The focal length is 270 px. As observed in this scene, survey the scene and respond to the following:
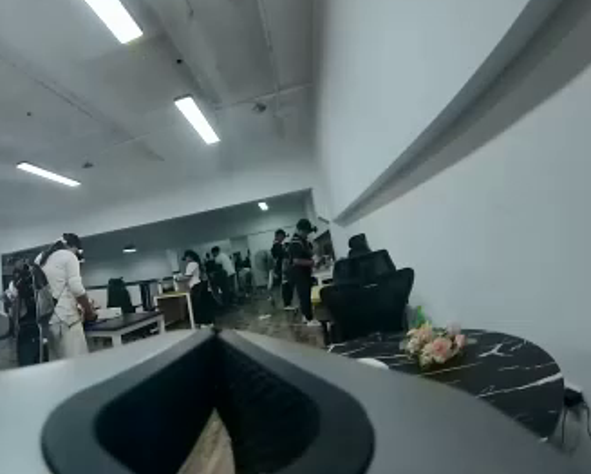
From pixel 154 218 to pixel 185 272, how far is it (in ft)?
3.960

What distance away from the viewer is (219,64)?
2600 millimetres

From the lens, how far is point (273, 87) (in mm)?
3114

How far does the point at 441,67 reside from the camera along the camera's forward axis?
89.7 cm

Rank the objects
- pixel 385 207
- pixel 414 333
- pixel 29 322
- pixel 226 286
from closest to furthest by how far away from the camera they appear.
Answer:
pixel 414 333, pixel 29 322, pixel 385 207, pixel 226 286

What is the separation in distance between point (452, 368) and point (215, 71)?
3.276 metres

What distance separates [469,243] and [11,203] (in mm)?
6995

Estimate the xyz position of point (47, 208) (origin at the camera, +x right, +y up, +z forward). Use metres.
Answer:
(-4.872, 0.411, 3.987)

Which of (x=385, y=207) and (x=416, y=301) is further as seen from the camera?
(x=385, y=207)

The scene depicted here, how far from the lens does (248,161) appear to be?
4571 mm

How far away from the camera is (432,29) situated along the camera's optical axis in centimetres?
84.1

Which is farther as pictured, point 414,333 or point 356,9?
point 356,9

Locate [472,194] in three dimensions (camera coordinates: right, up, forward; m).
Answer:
(0.811, 0.167, 1.193)

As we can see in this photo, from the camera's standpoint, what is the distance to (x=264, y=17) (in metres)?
1.984

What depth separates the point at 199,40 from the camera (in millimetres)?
2188

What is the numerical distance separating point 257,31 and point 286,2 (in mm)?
482

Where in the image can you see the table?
(494, 375)

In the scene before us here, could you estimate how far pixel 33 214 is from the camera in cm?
388.5
